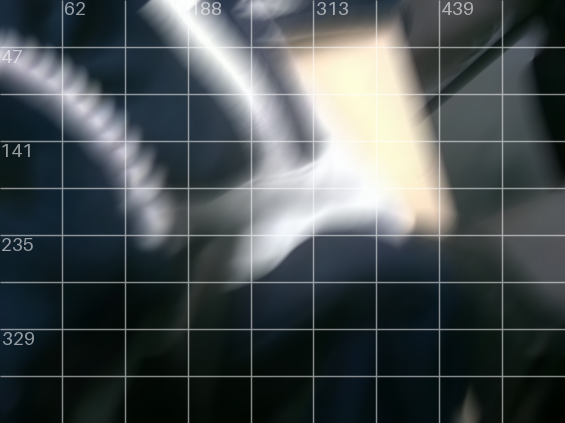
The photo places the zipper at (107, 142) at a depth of 8.0 centimetres.
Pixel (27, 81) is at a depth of 7.9 centimetres.
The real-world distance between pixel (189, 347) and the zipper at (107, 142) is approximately 5.1 centimetres.
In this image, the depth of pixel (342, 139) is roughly 10.6 centimetres.
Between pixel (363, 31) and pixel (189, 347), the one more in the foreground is pixel (189, 347).
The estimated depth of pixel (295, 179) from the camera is 9.6 centimetres.
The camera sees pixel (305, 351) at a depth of 8.4 centimetres.
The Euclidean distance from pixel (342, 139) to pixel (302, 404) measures 7.4 centimetres.
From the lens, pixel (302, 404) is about 8.6 centimetres away.
